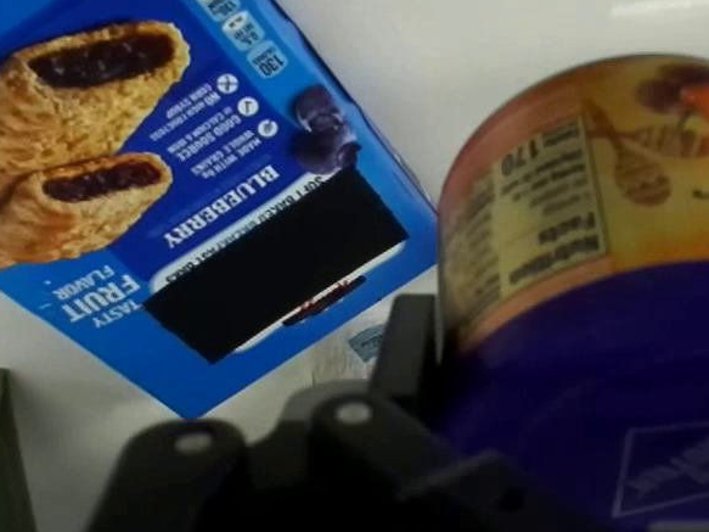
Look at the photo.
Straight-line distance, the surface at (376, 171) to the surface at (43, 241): 12cm.
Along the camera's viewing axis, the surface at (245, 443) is 12cm out.
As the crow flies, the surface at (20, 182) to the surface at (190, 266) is 7cm.
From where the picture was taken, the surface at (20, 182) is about 32cm away.
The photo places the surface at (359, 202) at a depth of 35cm.
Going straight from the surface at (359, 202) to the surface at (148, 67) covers 9cm.
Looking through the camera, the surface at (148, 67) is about 30cm away.
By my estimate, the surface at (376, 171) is 35cm from the camera.
